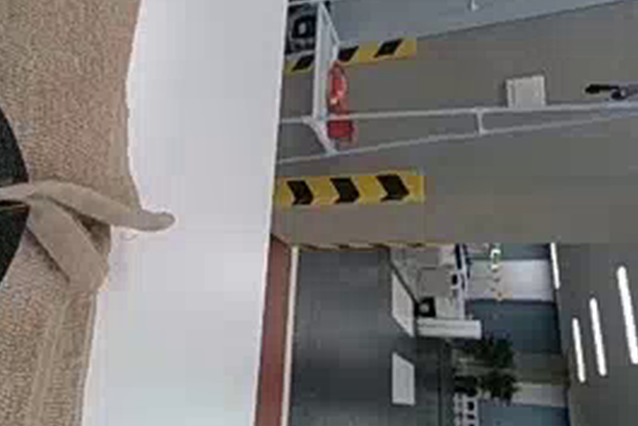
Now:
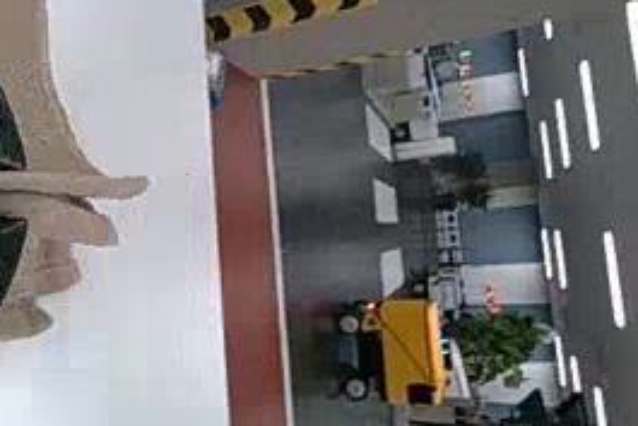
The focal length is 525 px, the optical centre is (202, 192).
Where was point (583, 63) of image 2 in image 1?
[621, 270]
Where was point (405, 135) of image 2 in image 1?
[429, 311]
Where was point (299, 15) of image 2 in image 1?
[342, 198]
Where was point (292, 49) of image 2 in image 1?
[330, 227]
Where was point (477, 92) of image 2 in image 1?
[507, 276]
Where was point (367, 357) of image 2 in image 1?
out of view
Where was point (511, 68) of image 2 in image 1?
[542, 255]
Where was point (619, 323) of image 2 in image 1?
out of view
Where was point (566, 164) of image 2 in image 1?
[602, 371]
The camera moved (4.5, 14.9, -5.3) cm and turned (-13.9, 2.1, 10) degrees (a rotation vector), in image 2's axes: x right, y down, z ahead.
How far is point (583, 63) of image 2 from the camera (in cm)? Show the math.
Same point in image 1: (621, 270)
Lens distortion: small
Without the rotation = (621, 270) rotated by (13.9, -2.1, -10) degrees = (590, 71)
Parallax in y = 71 - 63 = 8 px, too small to triangulate
Depth by eye ≈ 704.6 cm
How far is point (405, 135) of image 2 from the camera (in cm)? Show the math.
Same point in image 1: (429, 311)
Lens distortion: small
Without the rotation = (429, 311) rotated by (13.9, -2.1, -10) degrees = (409, 143)
Parallax in y = 143 - 135 = 8 px, too small to triangulate
Depth by eye ≈ 867.5 cm
